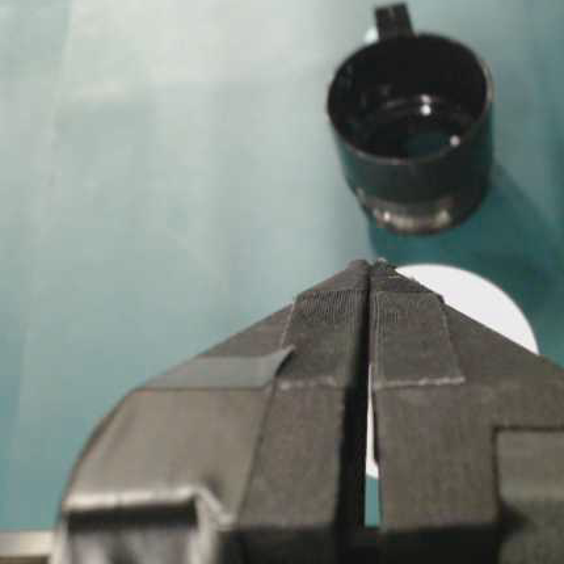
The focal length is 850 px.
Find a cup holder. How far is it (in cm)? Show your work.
Location: (411, 131)
Opposite edges: (405, 4), (414, 232)
Apparent size = √((414 − 405)² + (232 − 4)²) = 228 px
Real size ≈ 10.5 cm
Depth = focal length × real size / apparent size = 850 × 10.5 / 228 = 39.1 cm
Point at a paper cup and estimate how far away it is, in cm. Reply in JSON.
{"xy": [496, 308], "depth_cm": 30.1}
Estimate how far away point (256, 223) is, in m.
0.41
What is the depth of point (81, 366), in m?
0.39
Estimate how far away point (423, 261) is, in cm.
38.7
